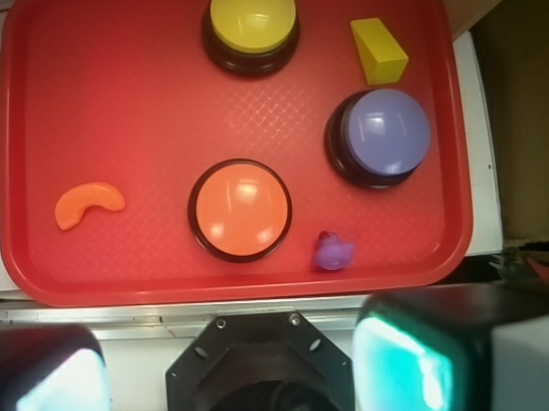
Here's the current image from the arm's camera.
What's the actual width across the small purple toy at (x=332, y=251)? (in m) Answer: Approximately 0.030 m.
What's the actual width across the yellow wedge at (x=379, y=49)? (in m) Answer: Approximately 0.035 m.
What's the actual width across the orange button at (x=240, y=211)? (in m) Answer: Approximately 0.082 m.
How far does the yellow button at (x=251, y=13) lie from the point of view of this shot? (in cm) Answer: The yellow button at (x=251, y=13) sits about 26.5 cm away.
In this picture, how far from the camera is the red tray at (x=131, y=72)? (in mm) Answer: Roughly 294 mm from the viewpoint.
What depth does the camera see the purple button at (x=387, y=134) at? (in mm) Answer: I'd say 269 mm.
